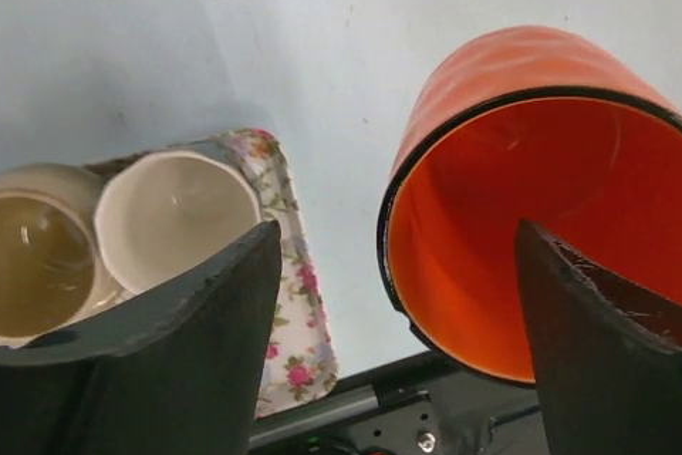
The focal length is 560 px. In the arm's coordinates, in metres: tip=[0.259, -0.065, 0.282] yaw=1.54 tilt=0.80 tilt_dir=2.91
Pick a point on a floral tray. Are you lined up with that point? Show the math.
Floral tray: at (300, 368)
Spot straight below the gripper: (397, 233)
Error right in the picture ≈ -0.024 m
Error up in the picture ≈ -0.165 m
Picture right, in the arm's axes = (cos(yaw), sin(yaw)) = (cos(1.54), sin(1.54)) = (0.031, 1.000)
Picture up, in the arm's axes = (-sin(yaw), cos(yaw)) = (-1.000, 0.031)
Move = error right × picture right + error up × picture up = -0.024 × (0.031, 1.000) + (-0.165) × (-1.000, 0.031) = (0.164, -0.029) m
Goal = tip + move = (0.259, -0.065) + (0.164, -0.029) = (0.423, -0.094) m
Length of the move = √(0.164² + (-0.029)²) = 0.167 m
Lined up (within 0.02 m)? 0.167 ≥ 0.02, so no
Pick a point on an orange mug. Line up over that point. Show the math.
Orange mug: at (533, 127)
Spot straight below the gripper: (397, 233)
Error right in the picture ≈ 0.058 m
Error up in the picture ≈ 0.027 m
Picture right, in the arm's axes = (cos(yaw), sin(yaw)) = (cos(1.54), sin(1.54)) = (0.031, 1.000)
Picture up, in the arm's axes = (-sin(yaw), cos(yaw)) = (-1.000, 0.031)
Move = error right × picture right + error up × picture up = 0.058 × (0.031, 1.000) + 0.027 × (-1.000, 0.031) = (-0.025, 0.059) m
Goal = tip + move = (0.259, -0.065) + (-0.025, 0.059) = (0.234, -0.006) m
Length of the move = √((-0.025)² + 0.059²) = 0.064 m
Lined up already (within 0.02 m)? 0.064 ≥ 0.02, so no
